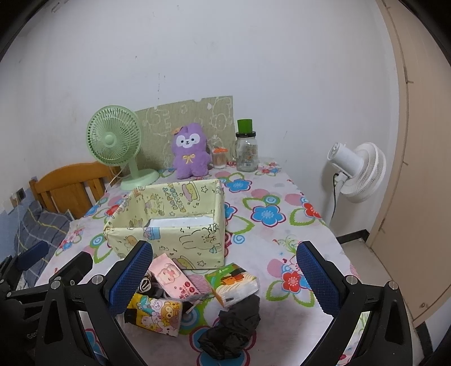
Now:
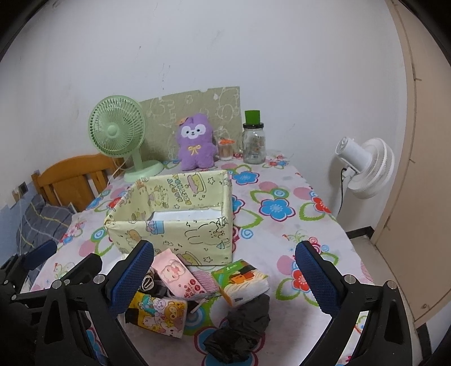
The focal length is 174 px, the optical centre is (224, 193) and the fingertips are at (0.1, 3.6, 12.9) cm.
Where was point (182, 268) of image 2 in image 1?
[178, 271]
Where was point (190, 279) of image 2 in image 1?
[184, 282]
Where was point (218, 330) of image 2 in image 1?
[211, 329]
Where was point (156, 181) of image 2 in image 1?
[152, 190]
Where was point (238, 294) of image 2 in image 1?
[229, 295]
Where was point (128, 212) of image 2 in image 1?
[126, 219]
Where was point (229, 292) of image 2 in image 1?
[220, 292]
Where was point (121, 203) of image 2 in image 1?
[119, 211]
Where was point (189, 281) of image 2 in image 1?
[184, 284]
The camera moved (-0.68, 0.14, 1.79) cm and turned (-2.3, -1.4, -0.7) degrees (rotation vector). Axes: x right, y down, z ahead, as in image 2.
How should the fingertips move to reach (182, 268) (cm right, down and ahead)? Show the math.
Match in image 1: (178, 271)
Lens distortion: too large to triangulate
Depth by eye ~ 22.3 cm
Right of the camera ~ -5.8 cm
Down from the camera ~ 10.6 cm
From the fingertips = (right, down, depth) - fingertips = (-5.8, 10.6, 22.3) - (0.1, 3.6, 12.9) = (-5.9, 7.0, 9.4) cm
Between the fingers? no
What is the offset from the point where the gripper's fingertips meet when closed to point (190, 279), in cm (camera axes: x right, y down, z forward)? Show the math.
Match in image 1: (184, 282)
Lens distortion: too large to triangulate
Depth by eye ~ 21.6 cm
Right of the camera ~ -4.7 cm
Down from the camera ~ 12.0 cm
From the fingertips = (right, down, depth) - fingertips = (-4.7, 12.0, 21.6) - (0.1, 3.6, 12.9) = (-4.8, 8.4, 8.7) cm
Between the fingers? no
